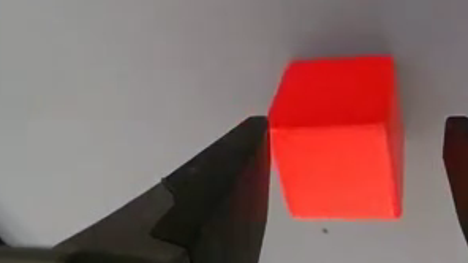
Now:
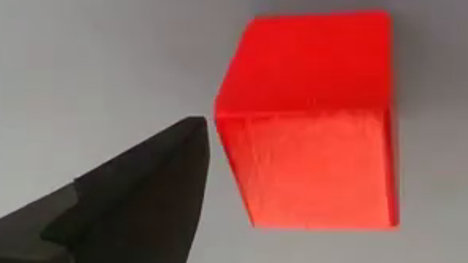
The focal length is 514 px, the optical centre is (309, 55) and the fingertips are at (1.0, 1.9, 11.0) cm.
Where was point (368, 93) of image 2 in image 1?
[375, 113]
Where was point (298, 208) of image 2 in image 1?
[326, 203]
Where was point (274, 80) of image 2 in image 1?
[308, 106]
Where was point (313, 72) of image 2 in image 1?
[337, 101]
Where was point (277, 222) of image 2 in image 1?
[311, 214]
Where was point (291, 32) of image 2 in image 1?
[320, 72]
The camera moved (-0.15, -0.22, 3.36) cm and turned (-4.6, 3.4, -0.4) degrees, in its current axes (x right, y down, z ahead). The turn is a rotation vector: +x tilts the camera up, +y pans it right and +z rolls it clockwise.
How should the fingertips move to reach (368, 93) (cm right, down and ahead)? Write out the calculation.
Match in image 1: (375, 113)
Lens distortion: small
Without the rotation = (375, 113) rotated by (4.6, -3.4, 0.4) degrees = (344, 72)
Parallax in x = 344 - 368 = -24 px
Pixels from centre = 344 - 309 = 35 px
Depth = (focal length * move right - pixels from centre * move ahead) / parallax = (514 * (-0.15) - 35 * 3.36) / (-24) = (-77.1 - 117.6) / (-24) = -194.7 / (-24) = 8.1 cm
Right of the camera = (x - centre x) * depth / focal length = (368 - 309) * 8.1 / 514 = 0.9 cm
Down from the camera = (y - centre y) * depth / focal length = (93 - 55) * 8.1 / 514 = 0.6 cm
Offset = (right, down, depth) - fingertips = (0.9, 0.6, 8.1) - (1.0, 1.9, 11.0) = (-0.1, -1.3, -2.9) cm
Would closing now pinch that exact spot? no
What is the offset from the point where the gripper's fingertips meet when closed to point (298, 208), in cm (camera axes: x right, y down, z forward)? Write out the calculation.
Match in image 1: (326, 203)
Lens distortion: small
Without the rotation = (326, 203) rotated by (4.6, -3.4, 0.4) degrees = (295, 159)
Parallax in y = 159 - 208 = -49 px
Pixels from centre = 159 - 55 = 104 px
Depth = (focal length * move down - pixels from centre * move ahead) / parallax = (514 * (-0.22) - 104 * 3.36) / (-49) = (-113.08 - 349.44) / (-49) = -462.52 / (-49) = 9.4 cm
Right of the camera = (x - centre x) * depth / focal length = (298 - 309) * 9.4 / 514 = -0.2 cm
Down from the camera = (y - centre y) * depth / focal length = (208 - 55) * 9.4 / 514 = 2.8 cm
Offset = (right, down, depth) - fingertips = (-0.2, 2.8, 9.4) - (1.0, 1.9, 11.0) = (-1.2, 0.9, -1.6) cm
Would closing now pinch that exact spot? yes
